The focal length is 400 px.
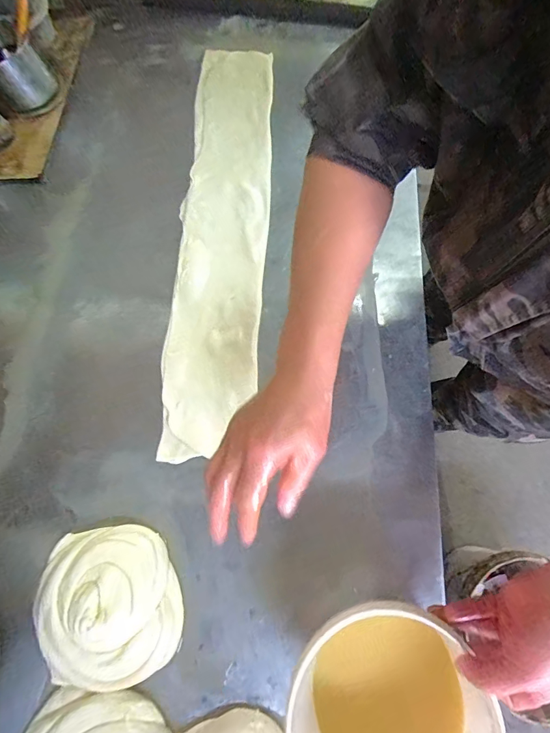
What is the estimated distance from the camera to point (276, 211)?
704mm

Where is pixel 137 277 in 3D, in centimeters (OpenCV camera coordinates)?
(-23.0, -15.5, 71.2)

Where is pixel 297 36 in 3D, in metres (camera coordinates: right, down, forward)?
(0.053, -0.726, 0.847)

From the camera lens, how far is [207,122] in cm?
74.7

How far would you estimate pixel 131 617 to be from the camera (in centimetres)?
51.5

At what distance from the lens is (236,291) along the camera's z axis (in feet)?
2.155

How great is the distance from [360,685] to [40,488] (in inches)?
19.12

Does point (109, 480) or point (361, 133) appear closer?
point (361, 133)

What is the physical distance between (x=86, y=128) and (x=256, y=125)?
1.128 feet

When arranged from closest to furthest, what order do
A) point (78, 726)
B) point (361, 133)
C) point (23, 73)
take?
point (361, 133) → point (78, 726) → point (23, 73)

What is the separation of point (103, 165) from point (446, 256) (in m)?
0.815

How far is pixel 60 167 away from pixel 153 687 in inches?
34.18

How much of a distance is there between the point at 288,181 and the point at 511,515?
4.539 feet

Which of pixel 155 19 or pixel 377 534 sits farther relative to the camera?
pixel 155 19

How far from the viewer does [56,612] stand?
0.537 metres

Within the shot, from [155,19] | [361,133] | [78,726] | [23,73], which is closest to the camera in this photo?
[361,133]

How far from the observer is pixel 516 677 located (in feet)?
1.048

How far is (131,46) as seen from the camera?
83.2cm

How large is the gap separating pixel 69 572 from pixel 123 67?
0.910 meters

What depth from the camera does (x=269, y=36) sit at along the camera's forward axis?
2.784ft

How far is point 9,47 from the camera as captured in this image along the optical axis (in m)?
0.778

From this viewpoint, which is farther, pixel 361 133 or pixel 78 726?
pixel 78 726

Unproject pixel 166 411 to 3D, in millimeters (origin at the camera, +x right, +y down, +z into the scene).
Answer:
(-153, 64, 613)
